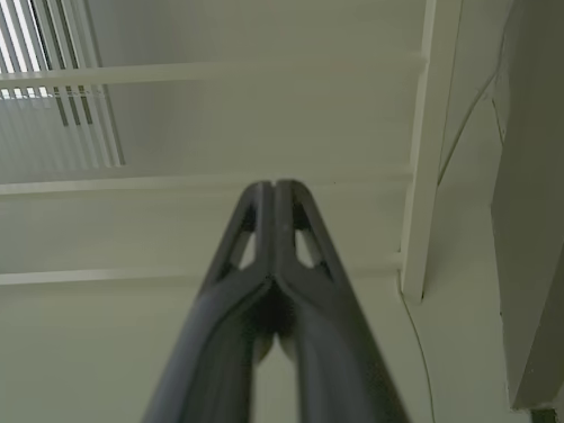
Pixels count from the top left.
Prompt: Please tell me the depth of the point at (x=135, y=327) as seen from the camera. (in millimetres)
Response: 1025mm

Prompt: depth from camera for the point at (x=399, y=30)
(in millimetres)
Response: 993mm

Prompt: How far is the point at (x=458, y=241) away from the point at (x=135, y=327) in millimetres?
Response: 625mm

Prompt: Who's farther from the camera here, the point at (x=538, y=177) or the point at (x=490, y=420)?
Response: the point at (x=490, y=420)

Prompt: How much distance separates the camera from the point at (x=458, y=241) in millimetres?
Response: 1056mm

